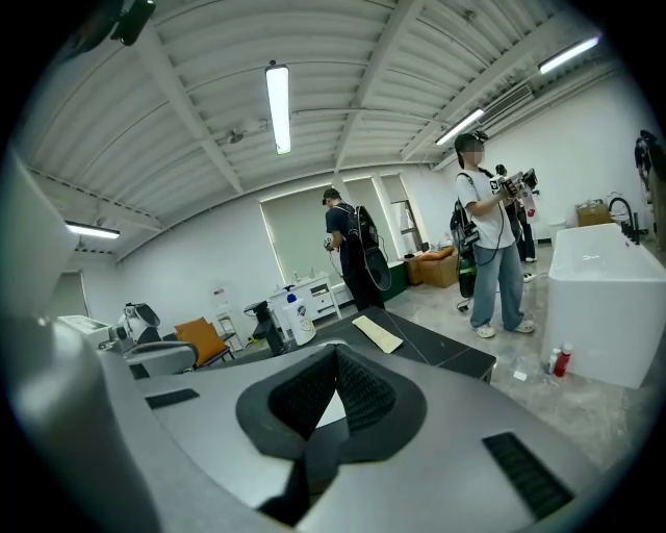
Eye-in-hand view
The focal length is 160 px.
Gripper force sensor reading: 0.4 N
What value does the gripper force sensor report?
0.4 N
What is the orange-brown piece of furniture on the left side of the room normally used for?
Sitting on
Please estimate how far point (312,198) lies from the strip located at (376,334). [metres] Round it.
3.3
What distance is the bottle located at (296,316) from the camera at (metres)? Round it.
0.5
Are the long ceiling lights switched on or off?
Switched on
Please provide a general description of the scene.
The photo shows a bright indoor room with white walls and a ribbed white ceiling, seen through a wide-angle lens. People wearing caps and carrying equipment stand on the far side of a dark table, with a large white basin-like fixture to the right. Part of the gripper or its mount fills the foreground.
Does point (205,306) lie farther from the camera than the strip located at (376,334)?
Yes.
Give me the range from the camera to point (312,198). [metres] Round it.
3.2
